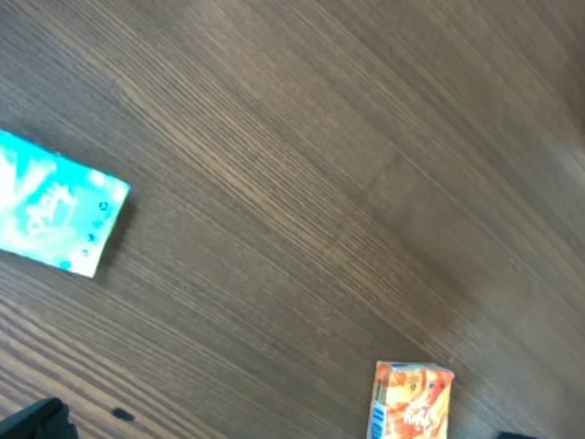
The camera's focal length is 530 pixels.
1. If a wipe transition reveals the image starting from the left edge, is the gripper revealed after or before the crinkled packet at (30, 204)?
after
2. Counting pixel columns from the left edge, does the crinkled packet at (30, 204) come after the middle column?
no
